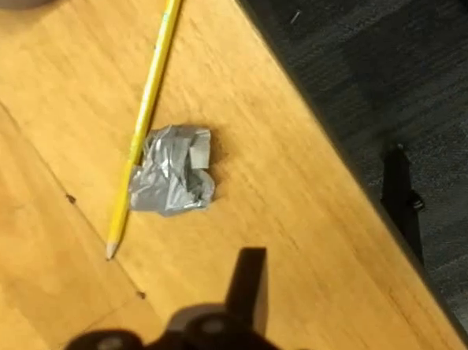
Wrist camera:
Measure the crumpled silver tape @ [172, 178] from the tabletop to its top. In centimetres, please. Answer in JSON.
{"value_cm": 2.1}
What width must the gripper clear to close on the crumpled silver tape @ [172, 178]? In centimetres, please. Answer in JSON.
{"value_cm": 4.2}
